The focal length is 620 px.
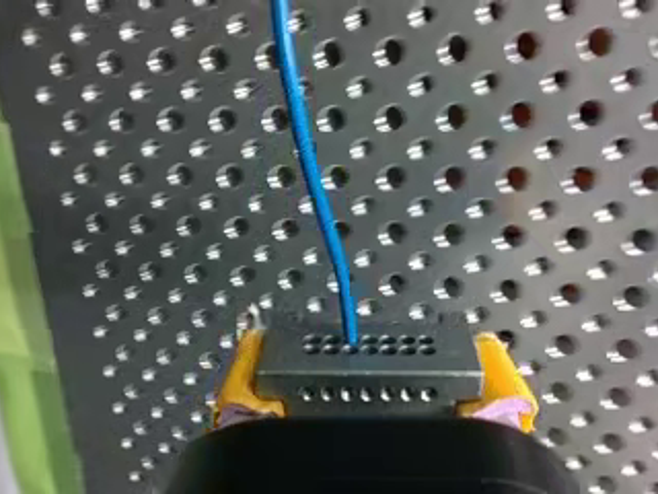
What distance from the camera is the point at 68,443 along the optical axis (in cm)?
31.1

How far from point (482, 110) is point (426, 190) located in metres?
0.03

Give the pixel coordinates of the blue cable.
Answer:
[315, 175]

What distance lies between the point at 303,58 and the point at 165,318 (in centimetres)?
12.6

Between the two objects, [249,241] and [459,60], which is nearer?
[459,60]

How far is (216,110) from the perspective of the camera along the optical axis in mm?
220

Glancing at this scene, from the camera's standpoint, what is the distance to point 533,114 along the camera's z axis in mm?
190

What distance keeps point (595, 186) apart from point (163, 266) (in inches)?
6.45

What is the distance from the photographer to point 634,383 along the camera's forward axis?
213 millimetres

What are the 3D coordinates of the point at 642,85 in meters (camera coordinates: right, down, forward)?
(0.091, -0.047, 0.178)

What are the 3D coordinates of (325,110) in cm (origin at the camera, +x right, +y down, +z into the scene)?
(-0.1, -4.6, 20.9)

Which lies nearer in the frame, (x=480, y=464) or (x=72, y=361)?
(x=480, y=464)

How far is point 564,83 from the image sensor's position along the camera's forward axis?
0.18 metres

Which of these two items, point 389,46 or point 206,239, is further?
point 206,239

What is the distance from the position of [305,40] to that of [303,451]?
15.3cm

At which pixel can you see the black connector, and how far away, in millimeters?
(371, 363), 113 millimeters

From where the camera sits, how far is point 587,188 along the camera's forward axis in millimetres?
195

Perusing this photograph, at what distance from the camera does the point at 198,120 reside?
223mm

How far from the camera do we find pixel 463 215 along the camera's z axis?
0.21 metres
